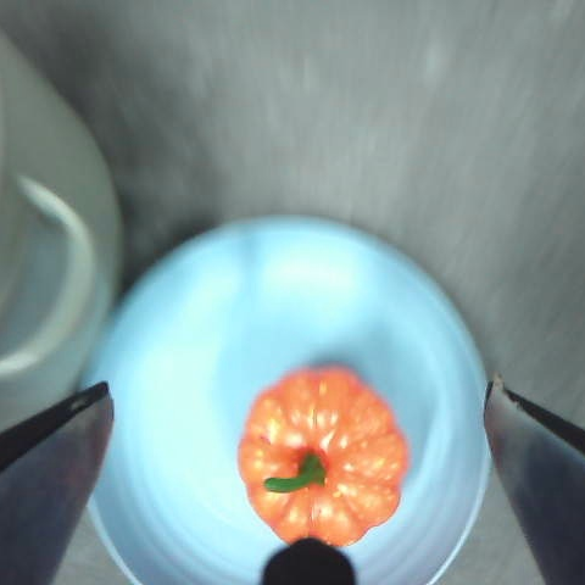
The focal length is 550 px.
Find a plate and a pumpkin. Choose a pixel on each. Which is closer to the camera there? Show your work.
Plate: at (182, 404), depth ≈ 29.4 cm
Pumpkin: at (321, 468), depth ≈ 22.4 cm
Depths: 22.4 < 29.4
Closer: pumpkin
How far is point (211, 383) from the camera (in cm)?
29.6
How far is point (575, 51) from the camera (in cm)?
32.8
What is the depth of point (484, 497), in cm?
27.7
